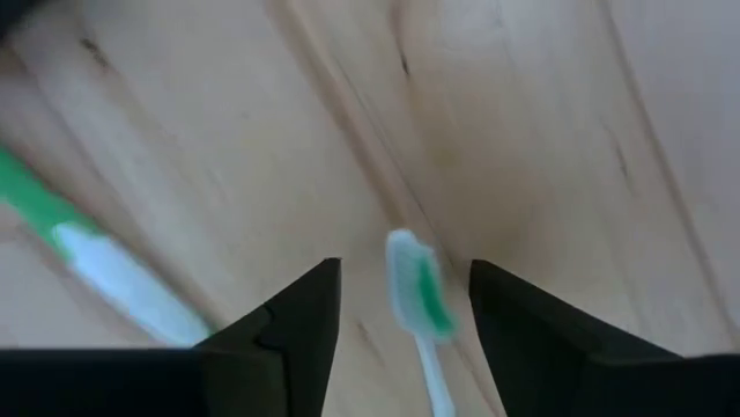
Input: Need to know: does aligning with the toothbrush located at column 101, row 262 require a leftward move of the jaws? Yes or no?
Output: yes
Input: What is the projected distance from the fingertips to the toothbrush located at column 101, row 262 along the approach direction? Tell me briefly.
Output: I'd say 12 millimetres.
